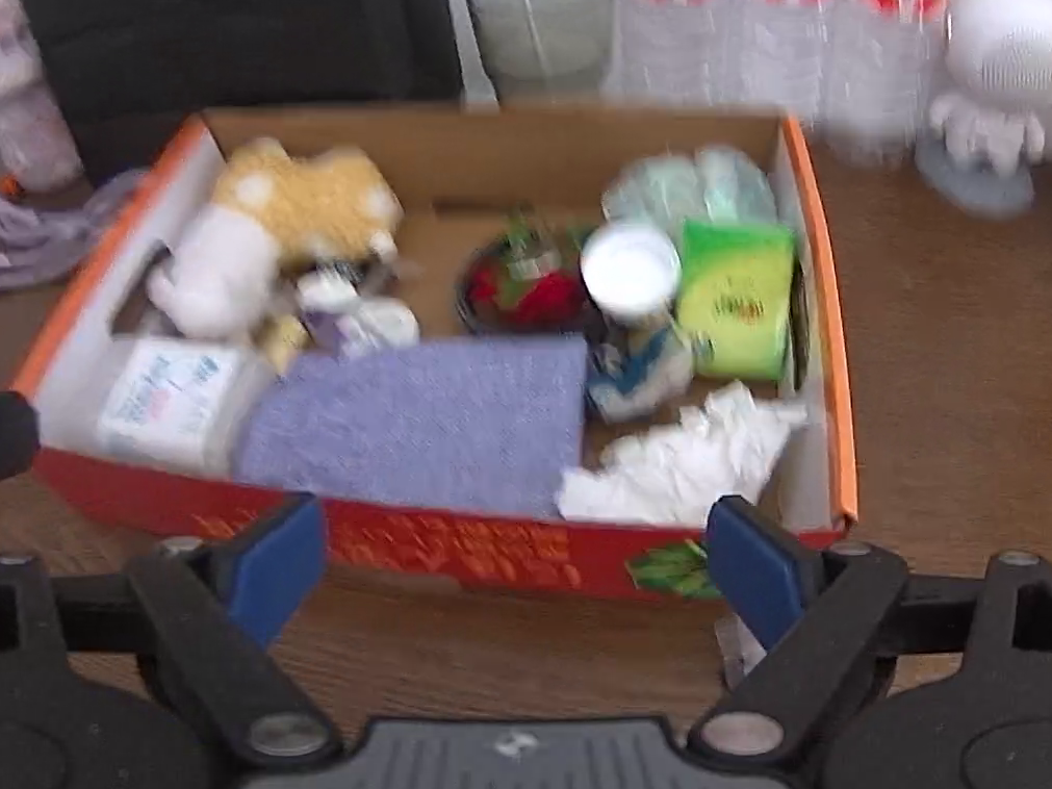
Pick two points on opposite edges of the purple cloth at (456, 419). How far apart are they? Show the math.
Real size ~ 13.9 cm
Endpoints: (258, 406), (582, 428)
Apparent size = sqrt((582 - 258)**2 + (428 - 406)**2) = 325 px
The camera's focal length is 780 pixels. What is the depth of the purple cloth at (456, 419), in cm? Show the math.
Depth = focal length * real size / apparent size = 780 * 13.9 / 325 = 33.4 cm
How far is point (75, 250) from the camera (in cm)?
44.7
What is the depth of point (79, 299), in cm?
32.0
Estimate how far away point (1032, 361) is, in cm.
32.4
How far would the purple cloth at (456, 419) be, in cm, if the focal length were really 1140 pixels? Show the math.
Depth = focal length * real size / apparent size = 1140 * 13.9 / 325 = 48.8 cm
